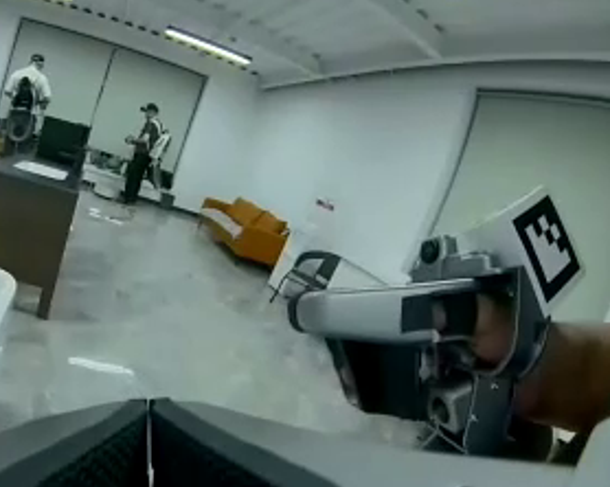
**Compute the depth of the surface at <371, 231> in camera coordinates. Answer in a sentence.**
I'd estimate 3.50 m.

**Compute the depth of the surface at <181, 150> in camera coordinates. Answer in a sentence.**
I'd estimate 4.89 m.

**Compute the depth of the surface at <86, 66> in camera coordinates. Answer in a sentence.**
I'd estimate 3.75 m.

